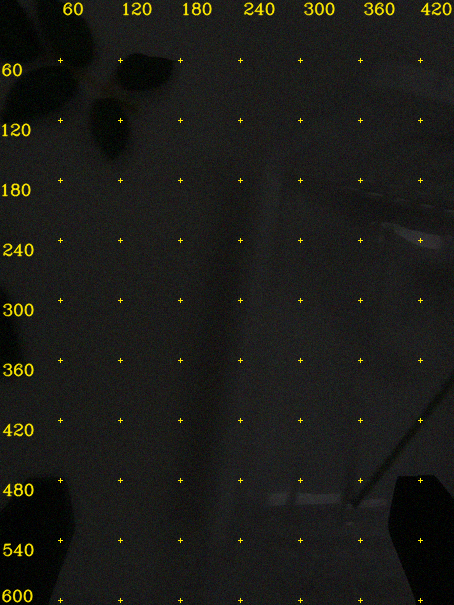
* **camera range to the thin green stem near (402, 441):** 31.7 cm.
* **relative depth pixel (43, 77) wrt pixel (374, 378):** -5.3 cm.
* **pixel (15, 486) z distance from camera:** 27.3 cm.
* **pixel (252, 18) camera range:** 28.3 cm.
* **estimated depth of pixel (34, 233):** 26.6 cm.
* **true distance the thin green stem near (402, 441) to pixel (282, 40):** 34.4 cm.
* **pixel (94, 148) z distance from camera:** 27.0 cm.
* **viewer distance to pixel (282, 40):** 28.8 cm.
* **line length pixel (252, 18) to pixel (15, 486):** 39.7 cm.
